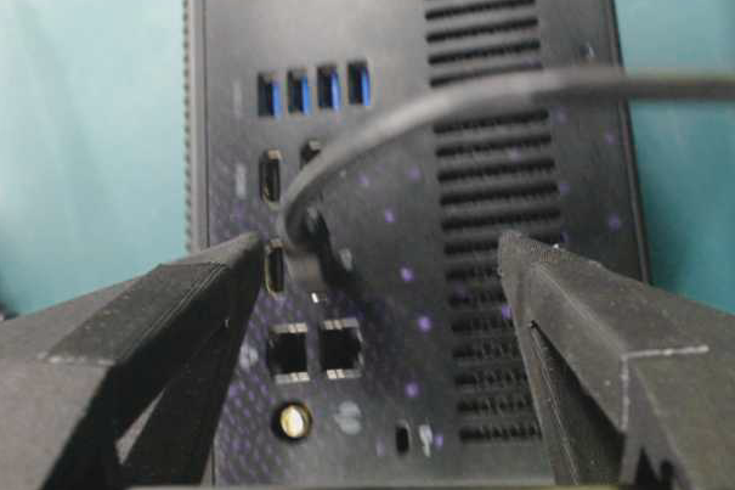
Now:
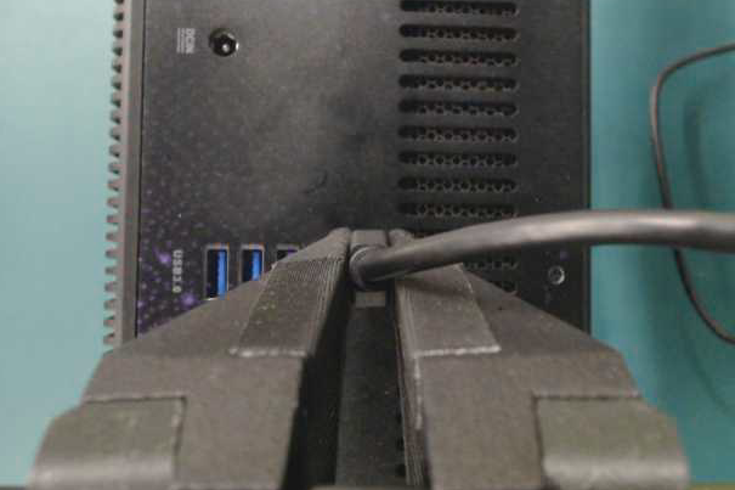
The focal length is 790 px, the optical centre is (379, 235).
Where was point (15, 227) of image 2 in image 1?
[176, 229]
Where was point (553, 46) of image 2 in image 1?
out of view
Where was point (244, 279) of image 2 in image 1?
[297, 112]
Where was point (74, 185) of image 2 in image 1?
hidden
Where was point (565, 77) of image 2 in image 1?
out of view
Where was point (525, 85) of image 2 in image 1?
out of view
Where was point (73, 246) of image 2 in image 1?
hidden
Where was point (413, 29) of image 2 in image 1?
out of view
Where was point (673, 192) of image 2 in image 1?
out of view
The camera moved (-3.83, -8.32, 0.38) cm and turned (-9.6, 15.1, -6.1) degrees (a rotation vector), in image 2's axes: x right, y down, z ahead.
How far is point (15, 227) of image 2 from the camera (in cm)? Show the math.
In image 1: (176, 229)
Lens distortion: small
With the camera's turn undone = (176, 229) rotated by (9.6, -15.1, 6.1) degrees = (-65, 49)
Disparity in y = 49 - 227 = -178 px
Pixels from centre = 49 - 235 = -186 px
Depth = (focal length × move down - pixels from centre × move ahead) / disparity = (790 × (-8.32) - (-186) × 0.38) / (-178) = (-6572.8 - (-70.68)) / (-178) = -6502.12 / (-178) = 36.5 cm
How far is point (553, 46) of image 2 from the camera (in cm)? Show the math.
In image 1: out of view, so can't triangulate
Depth ≈ 19.6 cm
